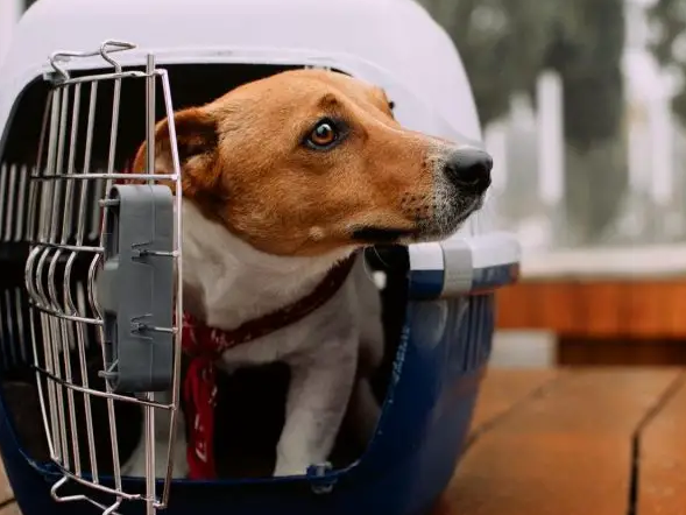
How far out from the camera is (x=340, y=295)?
1255mm

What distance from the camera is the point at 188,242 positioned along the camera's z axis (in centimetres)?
117

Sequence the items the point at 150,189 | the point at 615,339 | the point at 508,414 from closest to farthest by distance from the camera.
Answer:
the point at 150,189, the point at 508,414, the point at 615,339

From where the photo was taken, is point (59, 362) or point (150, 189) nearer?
point (150, 189)

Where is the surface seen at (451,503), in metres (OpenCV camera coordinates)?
(0.11, 0.26, 1.45)

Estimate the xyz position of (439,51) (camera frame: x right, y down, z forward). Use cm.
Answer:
(9, -20, 133)

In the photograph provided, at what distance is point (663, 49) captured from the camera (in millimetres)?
5837

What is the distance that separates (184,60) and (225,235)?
150mm

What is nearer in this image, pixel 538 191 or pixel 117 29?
pixel 117 29

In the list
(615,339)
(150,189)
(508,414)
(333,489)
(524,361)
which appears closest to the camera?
(150,189)

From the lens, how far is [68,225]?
1.11m

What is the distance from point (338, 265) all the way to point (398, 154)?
175mm

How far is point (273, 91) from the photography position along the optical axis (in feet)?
3.60

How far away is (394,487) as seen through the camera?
1.19 m

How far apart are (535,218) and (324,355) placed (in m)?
4.39

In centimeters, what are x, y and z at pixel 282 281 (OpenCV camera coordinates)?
(-5, 2, 119)

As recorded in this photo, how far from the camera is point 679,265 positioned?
5135 millimetres

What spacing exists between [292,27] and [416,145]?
0.18 metres

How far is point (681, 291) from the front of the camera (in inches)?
149

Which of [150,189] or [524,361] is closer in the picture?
[150,189]

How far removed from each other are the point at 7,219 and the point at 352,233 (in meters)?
0.42

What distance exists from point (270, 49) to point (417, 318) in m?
0.26

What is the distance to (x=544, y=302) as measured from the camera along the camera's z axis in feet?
12.8
